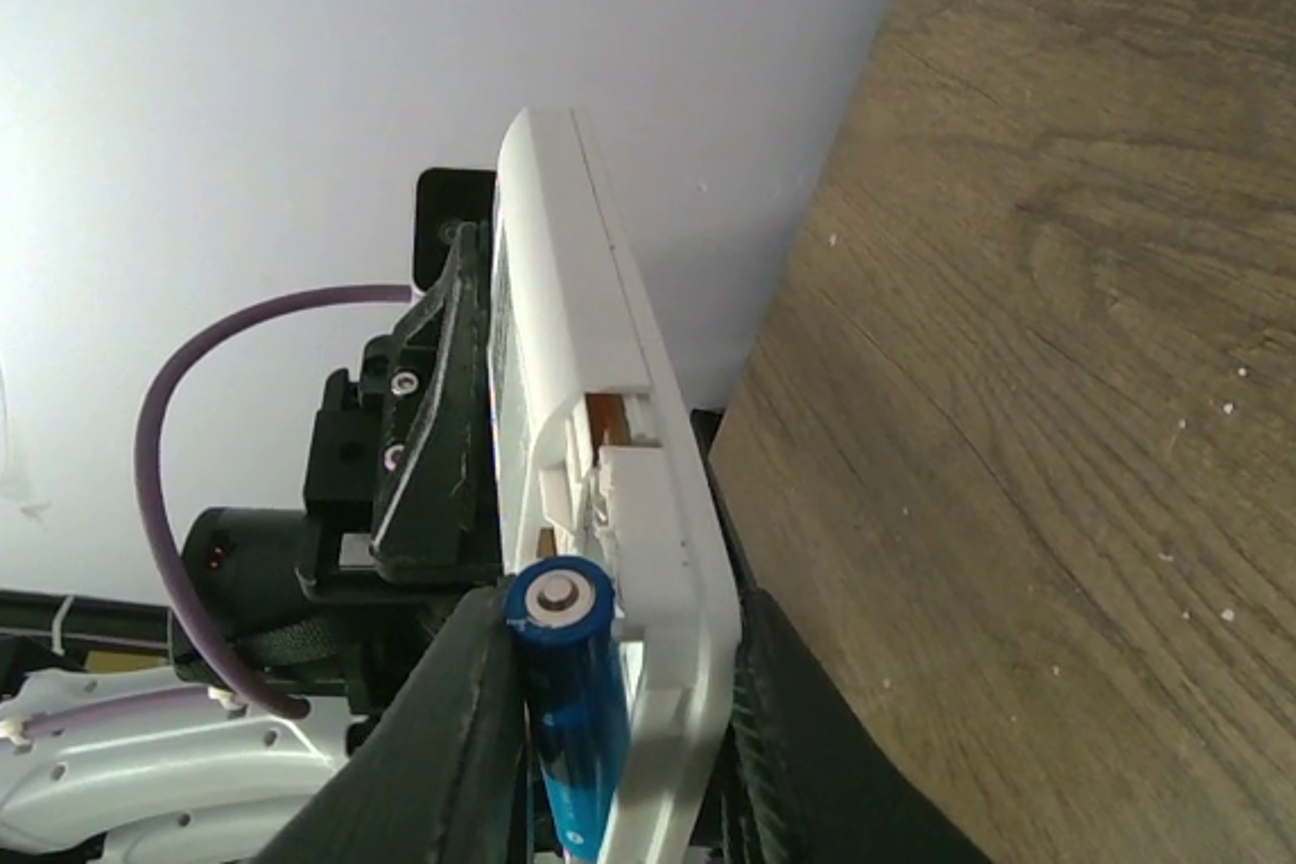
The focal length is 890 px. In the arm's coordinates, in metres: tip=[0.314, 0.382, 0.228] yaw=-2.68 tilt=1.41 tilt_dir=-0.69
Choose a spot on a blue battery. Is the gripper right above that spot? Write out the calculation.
Blue battery: at (568, 697)
Spot straight below the gripper: right of the image
Gap right in the image ≈ 0.002 m
Gap up in the image ≈ -0.008 m
Image right, in the arm's axes = (cos(yaw), sin(yaw)) = (cos(-2.68), sin(-2.68)) = (-0.895, -0.445)
Image up, in the arm's axes = (-sin(yaw), cos(yaw)) = (0.445, -0.895)
Move = gap right * image right + gap up * image up = 0.002 * (-0.895, -0.445) + (-0.008) * (0.445, -0.895) = (-0.005, 0.006) m
New position = tip + move = (0.314, 0.382) + (-0.005, 0.006) = (0.309, 0.388) m
Distance to move = sqrt((-0.005)^2 + 0.006^2) = 0.008 m
Lined up (within 0.02 m)? 0.008 < 0.02, so yes
